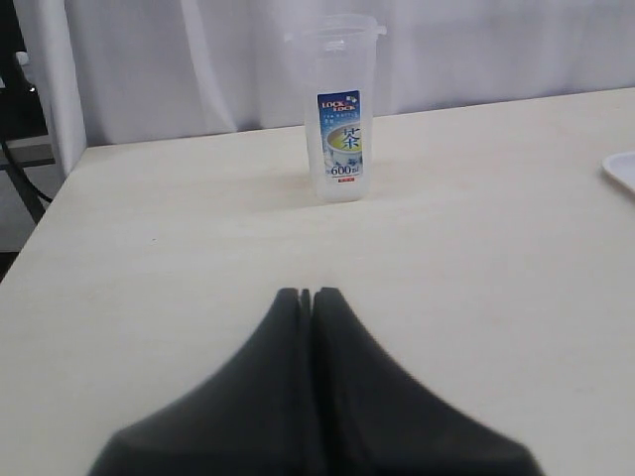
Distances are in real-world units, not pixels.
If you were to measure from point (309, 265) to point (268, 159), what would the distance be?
21.5cm

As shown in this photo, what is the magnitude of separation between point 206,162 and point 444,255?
321 mm

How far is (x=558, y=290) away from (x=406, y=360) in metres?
0.137

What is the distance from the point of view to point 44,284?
0.426 meters

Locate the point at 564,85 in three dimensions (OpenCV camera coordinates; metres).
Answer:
(0.349, -0.183, 0.692)

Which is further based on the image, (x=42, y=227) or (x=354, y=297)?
(x=42, y=227)

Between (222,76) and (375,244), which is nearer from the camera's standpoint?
(375,244)

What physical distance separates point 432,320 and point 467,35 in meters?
0.434

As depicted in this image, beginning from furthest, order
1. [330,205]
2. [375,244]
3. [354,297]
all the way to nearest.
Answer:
1. [330,205]
2. [375,244]
3. [354,297]

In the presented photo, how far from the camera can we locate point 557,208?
1.522 ft

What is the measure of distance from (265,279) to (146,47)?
1.168 feet

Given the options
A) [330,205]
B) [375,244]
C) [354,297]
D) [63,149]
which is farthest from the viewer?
[63,149]

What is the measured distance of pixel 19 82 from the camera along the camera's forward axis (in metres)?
0.746

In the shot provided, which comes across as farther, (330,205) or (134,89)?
(134,89)

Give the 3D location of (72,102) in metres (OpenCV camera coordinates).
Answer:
(-0.300, -0.140, 0.610)

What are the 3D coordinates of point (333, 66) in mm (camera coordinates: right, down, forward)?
(16, -129, 423)

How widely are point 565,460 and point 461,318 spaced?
0.110m

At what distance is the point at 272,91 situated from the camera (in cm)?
64.4

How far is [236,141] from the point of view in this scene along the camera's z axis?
0.647 m

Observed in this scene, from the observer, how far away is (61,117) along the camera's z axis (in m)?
0.597

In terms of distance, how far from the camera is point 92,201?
1.768 feet

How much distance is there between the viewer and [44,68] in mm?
571

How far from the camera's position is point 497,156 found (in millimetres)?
559
